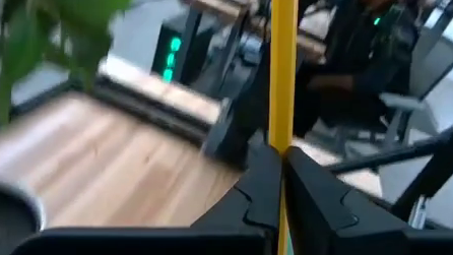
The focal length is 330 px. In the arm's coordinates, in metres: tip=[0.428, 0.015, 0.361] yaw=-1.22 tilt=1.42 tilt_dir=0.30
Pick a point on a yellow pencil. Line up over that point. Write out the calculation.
Yellow pencil: pixel (284, 22)
Going straight down, the gripper lands: below the picture
Error right in the picture ≈ -0.017 m
Error up in the picture ≈ 0.007 m
Picture right, in the arm's axes = (cos(yaw), sin(yaw)) = (cos(-1.22), sin(-1.22)) = (0.344, -0.939)
Picture up, in the arm's axes = (-sin(yaw), cos(yaw)) = (0.939, 0.344)
Move = error right * picture right + error up * picture up = -0.017 * (0.344, -0.939) + 0.007 * (0.939, 0.344) = (0.001, 0.018) m
New position = tip + move = (0.428, 0.015) + (0.001, 0.018) = (0.429, 0.033) m
Distance to move = sqrt(0.001^2 + 0.018^2) = 0.018 m
Already lined up (within 0.02 m)? 0.018 < 0.02, so yes
